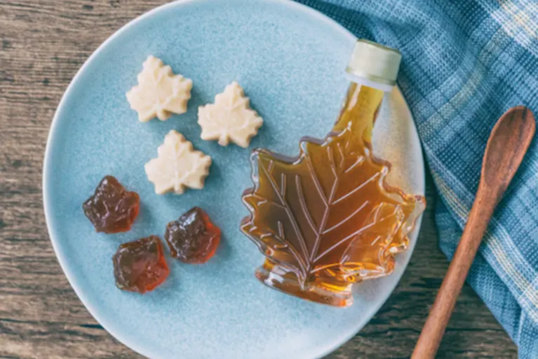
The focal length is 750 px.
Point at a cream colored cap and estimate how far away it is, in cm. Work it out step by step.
Location: (374, 62)
Edges: (351, 55), (398, 69)
Span in pixels = √((398 − 351)² + (69 − 55)²) = 49 px
Real span ≈ 2.7 cm
Distance from the camera = focal length × real span ÷ span in pixels = 750 × 2.7 ÷ 49 = 41.3 cm
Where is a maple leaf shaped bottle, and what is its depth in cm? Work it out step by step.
Location: (333, 198)
Edges: (301, 297), (381, 46)
Span in pixels = √((381 − 301)² + (297 − 46)²) = 263 px
Real span ≈ 15.2 cm
Distance from the camera = focal length × real span ÷ span in pixels = 750 × 15.2 ÷ 263 = 43.3 cm
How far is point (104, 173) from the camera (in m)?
0.468
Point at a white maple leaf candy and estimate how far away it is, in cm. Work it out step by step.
Location: (177, 166)
Edges: (147, 178), (206, 154)
Span in pixels = √((206 − 147)² + (178 − 154)²) = 64 px
Real span ≈ 3.8 cm
Distance from the camera = focal length × real span ÷ span in pixels = 750 × 3.8 ÷ 64 = 44.5 cm
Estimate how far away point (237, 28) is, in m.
0.458
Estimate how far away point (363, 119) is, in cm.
43.0
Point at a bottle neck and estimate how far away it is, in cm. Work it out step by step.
Location: (360, 112)
Edges: (354, 137), (367, 86)
Span in pixels = √((367 − 354)² + (137 − 86)²) = 53 px
Real span ≈ 3.0 cm
Distance from the camera = focal length × real span ÷ span in pixels = 750 × 3.0 ÷ 53 = 42.5 cm
